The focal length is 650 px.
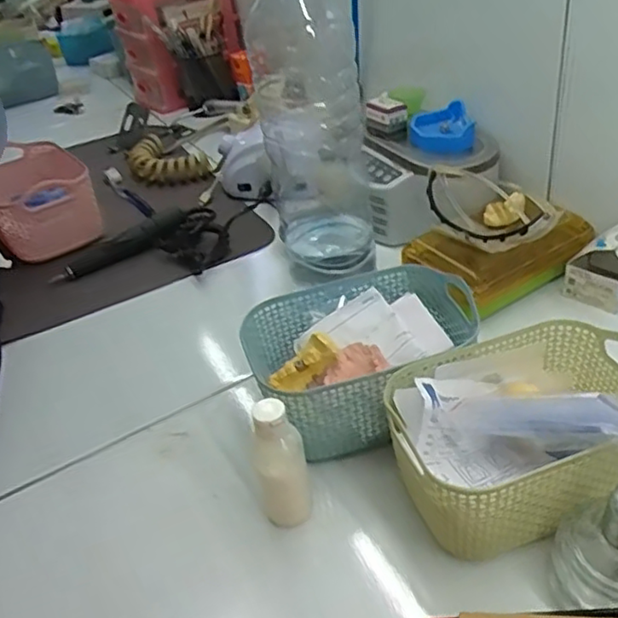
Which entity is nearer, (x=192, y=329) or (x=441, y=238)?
(x=441, y=238)

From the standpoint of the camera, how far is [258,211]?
807mm

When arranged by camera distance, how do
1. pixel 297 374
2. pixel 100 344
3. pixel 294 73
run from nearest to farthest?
1. pixel 297 374
2. pixel 294 73
3. pixel 100 344

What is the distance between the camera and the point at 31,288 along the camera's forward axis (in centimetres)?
70.1

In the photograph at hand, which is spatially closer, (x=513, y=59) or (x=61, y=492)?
(x=61, y=492)

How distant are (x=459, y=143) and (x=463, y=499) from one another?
0.436m

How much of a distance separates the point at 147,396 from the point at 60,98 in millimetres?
789

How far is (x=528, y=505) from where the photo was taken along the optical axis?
0.370 m

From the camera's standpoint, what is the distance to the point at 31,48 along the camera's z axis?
4.579ft

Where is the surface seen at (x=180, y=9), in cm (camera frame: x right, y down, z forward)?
(-20.8, -48.8, 109.4)

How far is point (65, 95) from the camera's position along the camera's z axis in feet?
4.208

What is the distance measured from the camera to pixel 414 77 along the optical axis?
2.923 ft

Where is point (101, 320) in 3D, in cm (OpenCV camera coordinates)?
(-21.6, 1.3, 69.5)

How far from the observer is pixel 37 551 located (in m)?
0.478

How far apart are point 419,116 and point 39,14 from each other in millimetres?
1440

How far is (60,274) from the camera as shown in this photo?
744 mm

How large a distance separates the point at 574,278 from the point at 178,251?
43.4 cm

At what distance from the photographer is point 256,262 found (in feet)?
2.469

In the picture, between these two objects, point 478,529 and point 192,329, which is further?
point 192,329

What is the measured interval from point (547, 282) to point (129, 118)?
2.354ft

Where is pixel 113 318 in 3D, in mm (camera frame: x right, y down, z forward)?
(-204, 10, 701)

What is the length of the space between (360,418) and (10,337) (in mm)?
392

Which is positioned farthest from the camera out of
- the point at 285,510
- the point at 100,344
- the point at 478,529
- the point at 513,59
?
the point at 513,59
